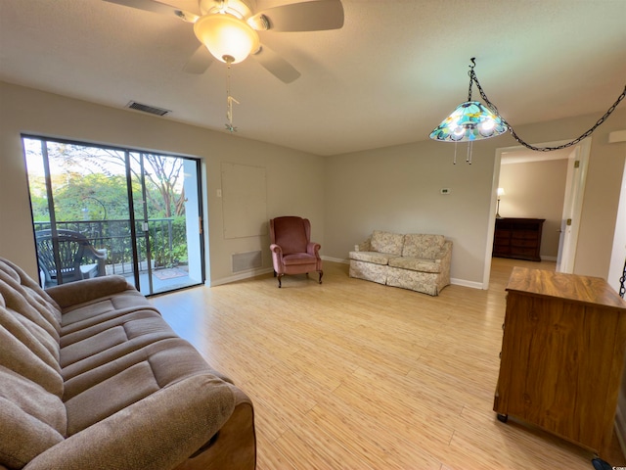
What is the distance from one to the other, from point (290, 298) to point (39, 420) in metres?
2.76

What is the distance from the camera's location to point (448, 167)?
159 inches

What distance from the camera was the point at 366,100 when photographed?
2.66 m

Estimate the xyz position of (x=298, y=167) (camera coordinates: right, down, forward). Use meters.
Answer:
(-0.29, -1.37, 5.11)

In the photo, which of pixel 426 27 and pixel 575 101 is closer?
pixel 426 27

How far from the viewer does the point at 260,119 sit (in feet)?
10.7

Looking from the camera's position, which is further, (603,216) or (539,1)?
(603,216)

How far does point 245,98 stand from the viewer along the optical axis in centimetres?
259

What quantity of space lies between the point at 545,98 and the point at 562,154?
149 inches

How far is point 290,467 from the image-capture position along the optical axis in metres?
1.24

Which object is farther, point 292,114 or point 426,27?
point 292,114

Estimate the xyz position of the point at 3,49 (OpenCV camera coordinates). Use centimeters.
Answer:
(-223, -133, 180)

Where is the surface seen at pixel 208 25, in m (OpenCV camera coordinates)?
(-0.52, -1.04, 1.24)

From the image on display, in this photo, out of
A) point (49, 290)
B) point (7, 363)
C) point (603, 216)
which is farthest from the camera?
point (603, 216)

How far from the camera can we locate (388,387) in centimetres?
178

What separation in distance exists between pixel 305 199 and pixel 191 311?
125 inches

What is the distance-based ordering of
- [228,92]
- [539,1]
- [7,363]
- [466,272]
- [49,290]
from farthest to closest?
[466,272]
[228,92]
[49,290]
[539,1]
[7,363]

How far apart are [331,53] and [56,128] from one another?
287 cm

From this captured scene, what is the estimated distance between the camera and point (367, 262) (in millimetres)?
4199

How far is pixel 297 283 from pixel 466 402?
9.19 ft

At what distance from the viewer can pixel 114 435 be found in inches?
27.9

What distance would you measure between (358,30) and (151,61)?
1.60 m

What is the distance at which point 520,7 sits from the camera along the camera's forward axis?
1.42m
